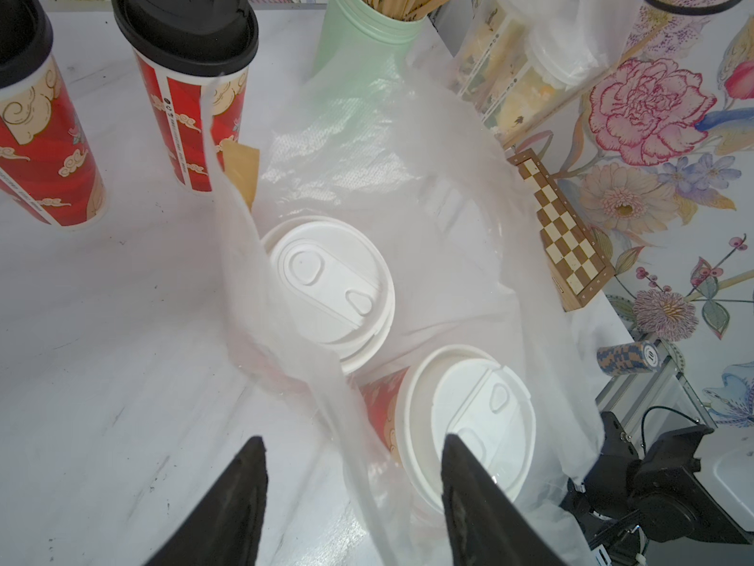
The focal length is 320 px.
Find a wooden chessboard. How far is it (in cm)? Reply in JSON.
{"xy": [580, 267], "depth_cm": 50.0}
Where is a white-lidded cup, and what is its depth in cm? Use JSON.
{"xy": [460, 394], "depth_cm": 18.7}
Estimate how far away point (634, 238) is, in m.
0.55
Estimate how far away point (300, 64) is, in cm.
46.6
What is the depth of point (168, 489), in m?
0.26
